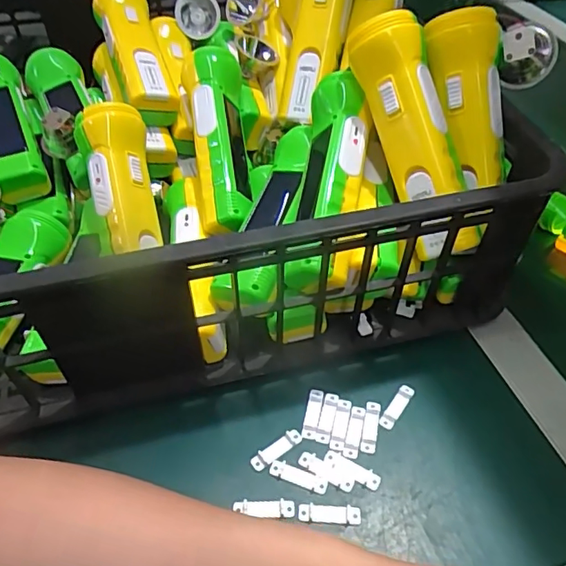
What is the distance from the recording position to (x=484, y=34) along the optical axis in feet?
1.113

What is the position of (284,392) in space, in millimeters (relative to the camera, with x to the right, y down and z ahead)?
(1, 77, 367)

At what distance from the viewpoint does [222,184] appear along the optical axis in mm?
400

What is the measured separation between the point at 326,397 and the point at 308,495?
0.068m

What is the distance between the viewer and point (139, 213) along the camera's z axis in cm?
40.0

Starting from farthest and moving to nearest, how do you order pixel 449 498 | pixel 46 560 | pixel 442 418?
pixel 442 418
pixel 449 498
pixel 46 560

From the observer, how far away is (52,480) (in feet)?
0.890

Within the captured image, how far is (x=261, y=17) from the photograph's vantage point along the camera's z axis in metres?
0.506

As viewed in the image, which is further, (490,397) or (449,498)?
(490,397)

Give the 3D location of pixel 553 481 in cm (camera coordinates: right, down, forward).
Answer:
(17.5, 12.8, 33.6)

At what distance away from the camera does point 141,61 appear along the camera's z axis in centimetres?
44.2

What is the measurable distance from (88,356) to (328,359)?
16.6cm

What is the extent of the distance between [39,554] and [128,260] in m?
0.148

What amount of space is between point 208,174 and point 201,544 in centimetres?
25.9

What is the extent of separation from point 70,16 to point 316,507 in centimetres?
49.9

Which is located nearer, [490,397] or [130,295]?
[130,295]

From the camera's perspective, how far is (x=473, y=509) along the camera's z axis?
322 millimetres

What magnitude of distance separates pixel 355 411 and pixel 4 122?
383mm

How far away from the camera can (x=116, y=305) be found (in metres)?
0.293

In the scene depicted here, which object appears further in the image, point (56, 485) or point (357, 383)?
point (357, 383)

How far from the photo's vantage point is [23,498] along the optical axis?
25.8 cm

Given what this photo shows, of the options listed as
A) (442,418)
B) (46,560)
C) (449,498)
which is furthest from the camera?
(442,418)

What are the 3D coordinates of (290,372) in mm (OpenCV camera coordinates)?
(6, 65, 375)
